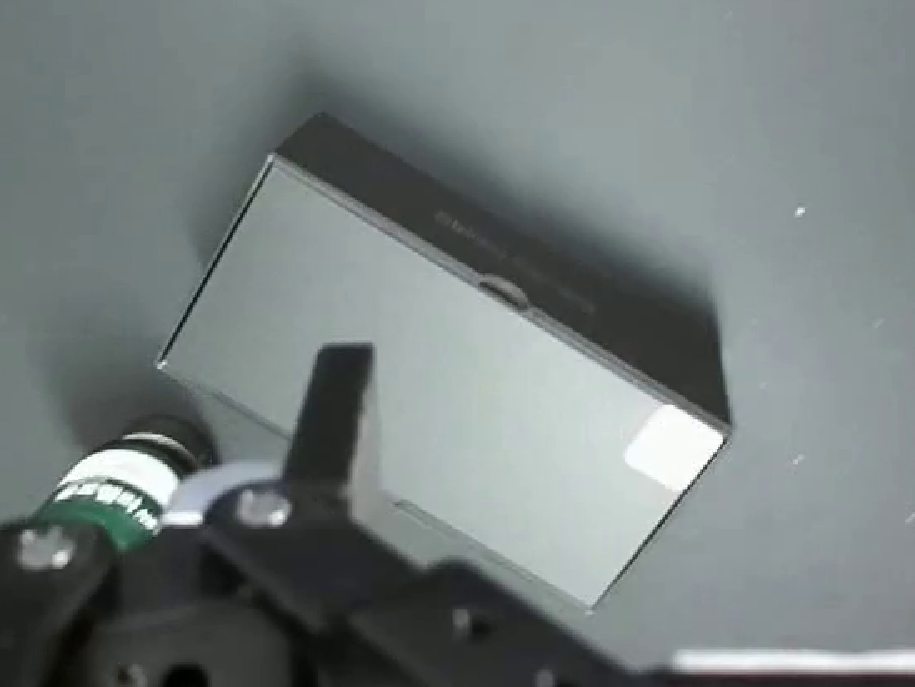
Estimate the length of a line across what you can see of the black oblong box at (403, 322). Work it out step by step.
Real span ~ 19.9 cm
Edges: (231, 223), (690, 488)
Span in the image = sqrt((690 - 231)**2 + (488 - 223)**2) = 530 px
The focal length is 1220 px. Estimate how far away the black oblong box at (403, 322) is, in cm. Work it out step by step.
Depth = focal length * real span / span in the image = 1220 * 19.9 / 530 = 45.8 cm
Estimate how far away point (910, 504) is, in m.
0.542
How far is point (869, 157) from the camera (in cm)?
49.5
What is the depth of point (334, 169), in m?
0.464
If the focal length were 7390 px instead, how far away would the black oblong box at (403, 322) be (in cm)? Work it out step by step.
Depth = focal length * real span / span in the image = 7390 * 19.9 / 530 = 277.5 cm
